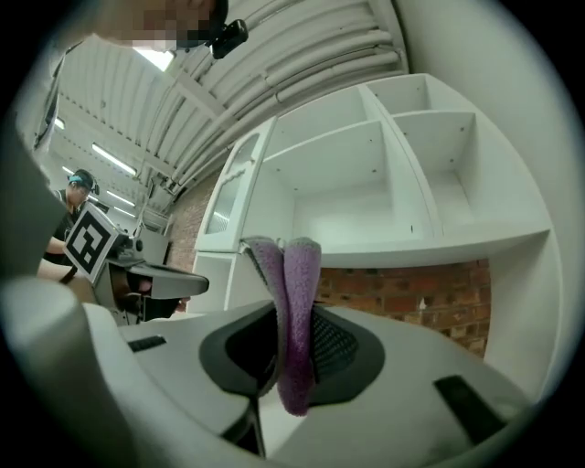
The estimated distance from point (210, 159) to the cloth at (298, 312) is eighty-four inches.
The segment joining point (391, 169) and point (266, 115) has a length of fifty-two inches.
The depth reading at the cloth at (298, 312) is three inches.
